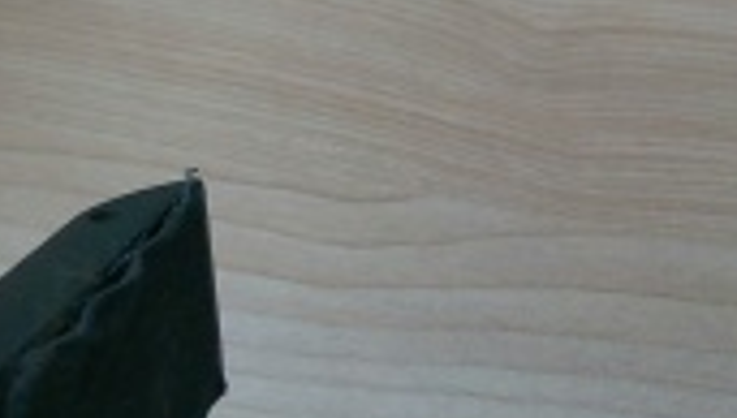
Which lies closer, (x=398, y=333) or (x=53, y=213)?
(x=398, y=333)

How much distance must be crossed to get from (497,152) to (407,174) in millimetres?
18

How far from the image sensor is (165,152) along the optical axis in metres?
0.20

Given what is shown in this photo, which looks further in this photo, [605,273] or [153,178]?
[153,178]

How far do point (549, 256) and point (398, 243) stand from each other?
28mm

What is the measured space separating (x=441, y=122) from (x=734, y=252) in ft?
0.21

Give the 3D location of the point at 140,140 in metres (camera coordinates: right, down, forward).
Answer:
(-0.045, -0.014, 0.198)

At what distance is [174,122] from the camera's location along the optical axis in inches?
7.88

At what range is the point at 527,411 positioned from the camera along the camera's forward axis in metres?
0.15

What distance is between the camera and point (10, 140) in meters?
0.20

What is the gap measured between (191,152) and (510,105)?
0.07 meters

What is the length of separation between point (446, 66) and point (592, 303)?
0.06 metres

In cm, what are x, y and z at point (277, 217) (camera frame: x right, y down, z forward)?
(-1.6, 0.1, 18.3)

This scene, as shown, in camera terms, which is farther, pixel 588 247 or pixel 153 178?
pixel 153 178

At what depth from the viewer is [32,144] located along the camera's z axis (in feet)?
0.66

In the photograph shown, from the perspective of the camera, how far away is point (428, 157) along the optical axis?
18.6 cm

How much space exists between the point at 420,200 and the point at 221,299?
40 mm

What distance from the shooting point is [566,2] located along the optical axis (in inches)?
8.06

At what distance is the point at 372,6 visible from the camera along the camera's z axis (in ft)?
0.69

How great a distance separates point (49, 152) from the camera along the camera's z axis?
0.656ft

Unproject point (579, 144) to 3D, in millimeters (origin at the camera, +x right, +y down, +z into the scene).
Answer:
(42, -13, 183)
